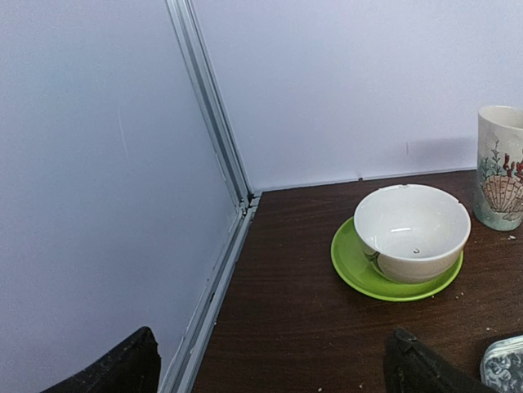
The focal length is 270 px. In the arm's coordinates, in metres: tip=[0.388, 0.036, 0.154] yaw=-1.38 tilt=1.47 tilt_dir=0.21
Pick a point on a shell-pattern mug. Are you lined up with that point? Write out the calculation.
Shell-pattern mug: at (498, 192)
Where the gripper would land if it went straight down: below the picture
Offset right in the picture ≈ 0.254 m
Offset up in the picture ≈ 0.164 m
Picture right, in the arm's axes = (cos(yaw), sin(yaw)) = (cos(-1.38), sin(-1.38)) = (0.190, -0.982)
Picture up, in the arm's axes = (-sin(yaw), cos(yaw)) = (0.982, 0.190)
Move = offset right × picture right + offset up × picture up = 0.254 × (0.190, -0.982) + 0.164 × (0.982, 0.190) = (0.209, -0.218) m
New position = tip + move = (0.388, 0.036) + (0.209, -0.218) = (0.597, -0.182) m
Distance to move = √(0.209² + (-0.218)²) = 0.302 m
Lined up (within 0.02 m)? 0.302 ≥ 0.02, so no
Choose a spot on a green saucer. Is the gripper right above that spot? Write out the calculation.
Green saucer: at (351, 264)
Where the gripper would land if it went straight down: below the picture
Offset right in the picture ≈ 0.060 m
Offset up in the picture ≈ 0.159 m
Picture right, in the arm's axes = (cos(yaw), sin(yaw)) = (cos(-1.38), sin(-1.38)) = (0.190, -0.982)
Picture up, in the arm's axes = (-sin(yaw), cos(yaw)) = (0.982, 0.190)
Move = offset right × picture right + offset up × picture up = 0.060 × (0.190, -0.982) + 0.159 × (0.982, 0.190) = (0.168, -0.029) m
New position = tip + move = (0.388, 0.036) + (0.168, -0.029) = (0.556, 0.007) m
Distance to move = √(0.168² + (-0.029)²) = 0.170 m
Lined up (within 0.02 m)? 0.170 ≥ 0.02, so no
